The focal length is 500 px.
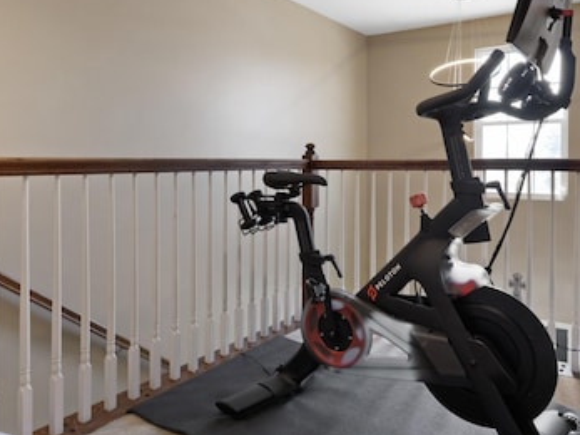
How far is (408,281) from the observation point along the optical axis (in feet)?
5.39

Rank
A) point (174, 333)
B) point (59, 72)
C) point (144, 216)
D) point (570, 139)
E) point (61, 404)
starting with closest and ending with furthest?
point (61, 404) → point (174, 333) → point (59, 72) → point (144, 216) → point (570, 139)

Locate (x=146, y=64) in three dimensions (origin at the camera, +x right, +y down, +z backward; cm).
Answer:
(-91, -99, -315)

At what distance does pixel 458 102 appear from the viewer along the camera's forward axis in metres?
1.44

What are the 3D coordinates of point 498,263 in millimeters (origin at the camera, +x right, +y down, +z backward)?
(2045, 434, -4798)

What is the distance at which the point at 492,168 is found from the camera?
243 cm

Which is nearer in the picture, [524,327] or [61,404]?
[524,327]

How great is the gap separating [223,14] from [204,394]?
2.72 meters

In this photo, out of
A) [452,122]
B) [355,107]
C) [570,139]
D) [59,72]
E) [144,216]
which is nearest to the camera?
[452,122]

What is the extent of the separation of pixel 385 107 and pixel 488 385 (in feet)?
14.4

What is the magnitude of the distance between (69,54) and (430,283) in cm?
234

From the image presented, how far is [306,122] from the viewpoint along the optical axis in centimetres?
468

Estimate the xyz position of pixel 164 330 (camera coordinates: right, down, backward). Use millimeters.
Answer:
(-842, 752, -3515)

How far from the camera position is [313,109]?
4760mm

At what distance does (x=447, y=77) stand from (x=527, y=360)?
4076 mm

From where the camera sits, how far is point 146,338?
3404 mm

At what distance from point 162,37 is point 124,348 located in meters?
1.97

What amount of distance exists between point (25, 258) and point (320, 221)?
3.31 m

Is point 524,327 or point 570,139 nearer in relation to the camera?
point 524,327

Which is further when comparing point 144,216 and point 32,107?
point 144,216

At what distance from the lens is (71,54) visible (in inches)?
109

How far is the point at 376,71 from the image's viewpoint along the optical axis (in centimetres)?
550

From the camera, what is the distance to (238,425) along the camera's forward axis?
1902mm
